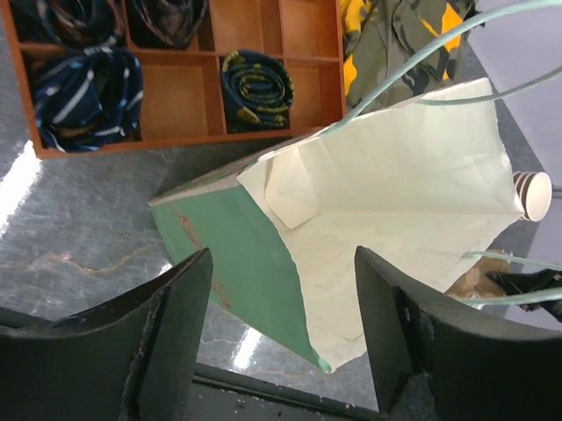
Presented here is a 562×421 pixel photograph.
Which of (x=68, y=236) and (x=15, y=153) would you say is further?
(x=68, y=236)

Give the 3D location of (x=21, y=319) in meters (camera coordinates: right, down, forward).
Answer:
(-0.258, 0.105, 0.331)

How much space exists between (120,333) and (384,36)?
53.3 centimetres

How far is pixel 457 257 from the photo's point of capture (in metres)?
0.247

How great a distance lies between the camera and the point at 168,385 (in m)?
0.093

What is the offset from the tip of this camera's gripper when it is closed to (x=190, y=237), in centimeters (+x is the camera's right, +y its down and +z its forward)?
(-7.7, 0.2, 13.3)

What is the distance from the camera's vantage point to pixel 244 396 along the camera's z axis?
1.577 feet

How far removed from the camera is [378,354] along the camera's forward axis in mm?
109

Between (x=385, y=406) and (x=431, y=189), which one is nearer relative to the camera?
(x=385, y=406)

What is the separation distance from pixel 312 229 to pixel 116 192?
22.4 centimetres

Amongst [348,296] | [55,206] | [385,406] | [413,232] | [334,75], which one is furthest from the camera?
[334,75]

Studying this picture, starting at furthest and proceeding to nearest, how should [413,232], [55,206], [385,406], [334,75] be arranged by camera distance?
[334,75], [55,206], [413,232], [385,406]

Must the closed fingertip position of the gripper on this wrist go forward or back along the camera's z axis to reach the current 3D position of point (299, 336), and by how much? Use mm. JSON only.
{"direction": "forward", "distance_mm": 31}

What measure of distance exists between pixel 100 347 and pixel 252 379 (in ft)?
1.567

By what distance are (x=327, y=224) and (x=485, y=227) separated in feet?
0.616

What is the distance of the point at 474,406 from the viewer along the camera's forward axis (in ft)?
0.194

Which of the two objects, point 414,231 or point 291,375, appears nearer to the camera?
point 414,231

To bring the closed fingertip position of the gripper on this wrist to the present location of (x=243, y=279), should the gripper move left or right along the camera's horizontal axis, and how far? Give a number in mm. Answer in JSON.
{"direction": "left", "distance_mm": 25}

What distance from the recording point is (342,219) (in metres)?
0.413

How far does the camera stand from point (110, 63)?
0.281 m

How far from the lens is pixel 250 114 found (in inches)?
14.32

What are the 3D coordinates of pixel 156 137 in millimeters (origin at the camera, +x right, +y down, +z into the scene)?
(-141, -81, 375)

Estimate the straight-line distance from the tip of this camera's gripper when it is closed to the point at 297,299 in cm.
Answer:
3.3

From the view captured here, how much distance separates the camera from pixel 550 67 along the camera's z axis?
0.644m

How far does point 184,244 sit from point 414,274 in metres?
0.194

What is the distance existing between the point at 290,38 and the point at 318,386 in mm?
524

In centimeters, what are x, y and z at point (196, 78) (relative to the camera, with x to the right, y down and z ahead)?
(-10.2, -15.2, 39.0)
